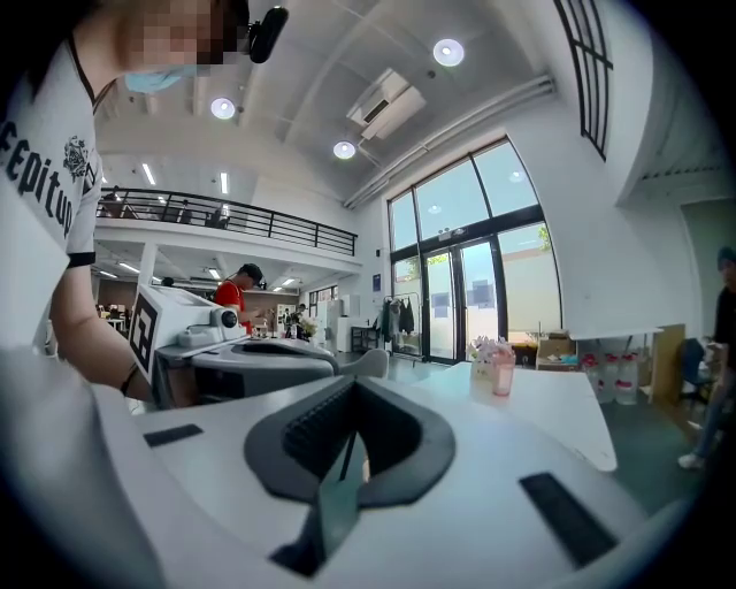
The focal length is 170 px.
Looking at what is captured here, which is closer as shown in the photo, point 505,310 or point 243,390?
point 243,390

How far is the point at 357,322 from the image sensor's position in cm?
530.6

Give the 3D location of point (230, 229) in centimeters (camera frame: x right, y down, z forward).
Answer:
(-323.7, -159.8, 365.9)

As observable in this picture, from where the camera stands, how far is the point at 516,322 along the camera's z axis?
2334mm

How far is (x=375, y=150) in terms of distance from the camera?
4.067 meters

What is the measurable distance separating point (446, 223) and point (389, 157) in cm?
257.6

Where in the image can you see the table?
(552,407)

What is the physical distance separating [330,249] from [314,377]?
5.409m

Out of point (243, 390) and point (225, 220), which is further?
point (225, 220)

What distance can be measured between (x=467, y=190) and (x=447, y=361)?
12.285 feet

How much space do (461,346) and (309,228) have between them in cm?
487.8

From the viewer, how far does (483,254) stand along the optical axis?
2920 mm

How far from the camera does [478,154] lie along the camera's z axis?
273.8 cm

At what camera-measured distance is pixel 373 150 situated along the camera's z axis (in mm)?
4079

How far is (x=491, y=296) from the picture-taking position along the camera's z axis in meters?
2.780

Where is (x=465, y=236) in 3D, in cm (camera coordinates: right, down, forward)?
(216.1, -114.6, 311.6)

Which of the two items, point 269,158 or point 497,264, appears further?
point 269,158

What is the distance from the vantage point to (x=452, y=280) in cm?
344.4
